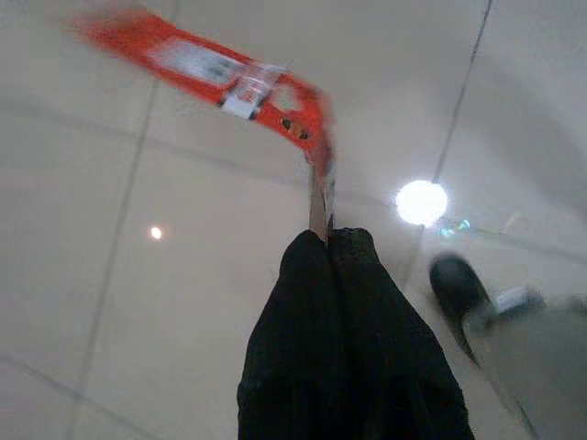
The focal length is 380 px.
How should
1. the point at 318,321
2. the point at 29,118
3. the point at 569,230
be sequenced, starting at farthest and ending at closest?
1. the point at 29,118
2. the point at 569,230
3. the point at 318,321

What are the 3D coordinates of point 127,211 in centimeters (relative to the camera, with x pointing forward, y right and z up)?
(73.1, -33.7, 1.5)

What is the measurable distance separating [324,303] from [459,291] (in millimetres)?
555

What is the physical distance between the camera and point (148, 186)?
2.343 feet

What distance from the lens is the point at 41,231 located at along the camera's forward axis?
807mm

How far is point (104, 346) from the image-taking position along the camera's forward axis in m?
0.751

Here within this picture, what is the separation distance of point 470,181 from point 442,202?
2.12 inches

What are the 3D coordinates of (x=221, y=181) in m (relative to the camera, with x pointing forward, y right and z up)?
(0.667, -0.136, 0.068)

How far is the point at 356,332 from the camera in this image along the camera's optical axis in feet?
0.210

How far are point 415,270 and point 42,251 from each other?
0.777 m

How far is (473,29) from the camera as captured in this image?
1.911ft

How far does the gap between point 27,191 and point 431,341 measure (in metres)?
0.986

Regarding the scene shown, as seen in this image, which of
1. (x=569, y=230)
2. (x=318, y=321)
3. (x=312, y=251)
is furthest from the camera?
(x=569, y=230)

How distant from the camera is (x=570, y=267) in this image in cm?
55.1

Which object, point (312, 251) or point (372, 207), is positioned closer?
point (312, 251)

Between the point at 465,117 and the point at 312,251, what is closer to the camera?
the point at 312,251

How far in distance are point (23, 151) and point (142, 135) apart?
332 mm

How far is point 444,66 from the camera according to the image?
1.945 feet

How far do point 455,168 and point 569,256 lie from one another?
21.0 centimetres

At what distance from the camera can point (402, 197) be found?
0.611 m

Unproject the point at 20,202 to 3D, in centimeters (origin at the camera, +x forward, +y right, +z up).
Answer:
(82.5, -62.1, 3.7)

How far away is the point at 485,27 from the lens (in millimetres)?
579

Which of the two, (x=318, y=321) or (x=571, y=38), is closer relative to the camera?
(x=318, y=321)
